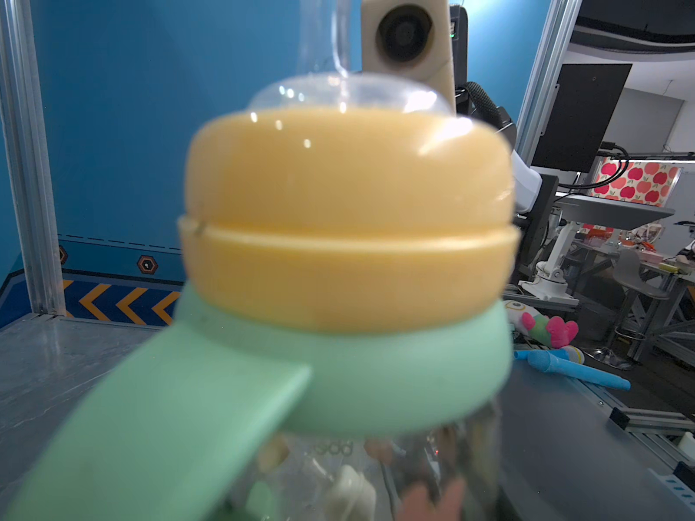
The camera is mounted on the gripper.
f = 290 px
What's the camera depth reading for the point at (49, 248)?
59.2 cm.
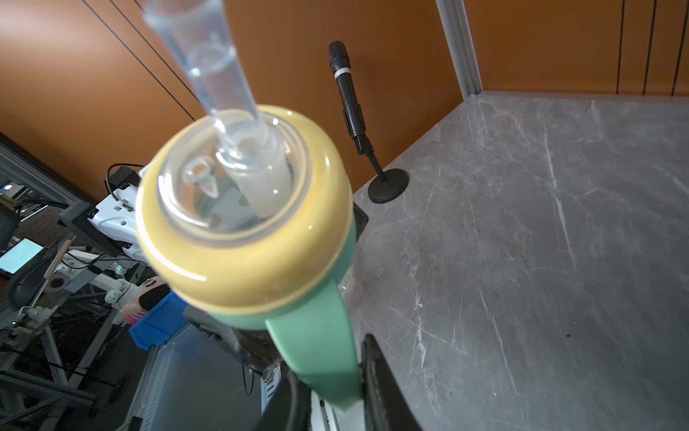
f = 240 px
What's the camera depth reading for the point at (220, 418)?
47.7 cm.
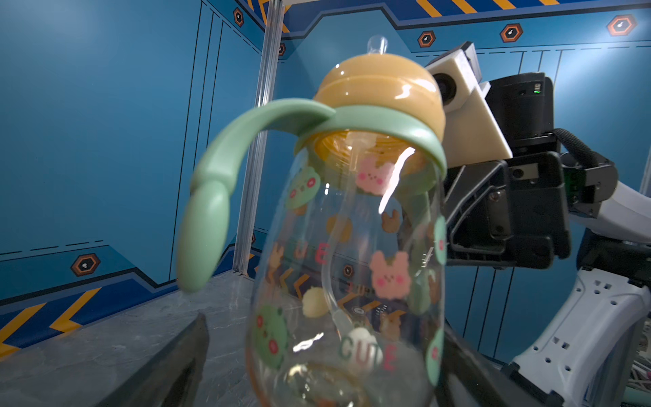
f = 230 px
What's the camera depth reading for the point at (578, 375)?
28.8 cm.
